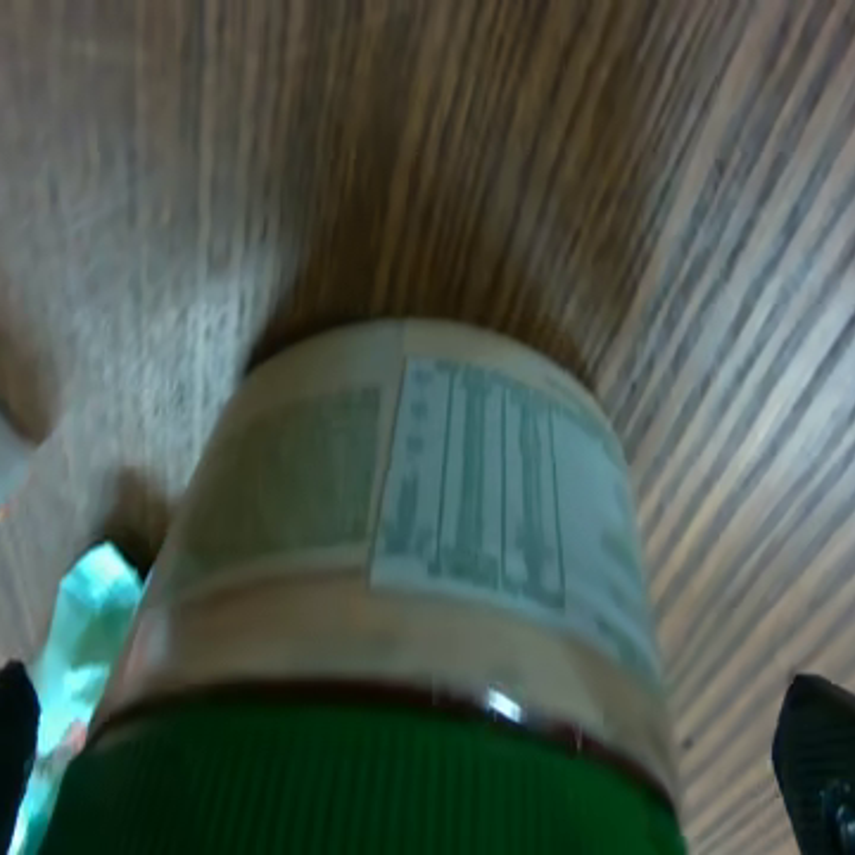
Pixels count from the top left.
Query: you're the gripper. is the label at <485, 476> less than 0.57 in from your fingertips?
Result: No.
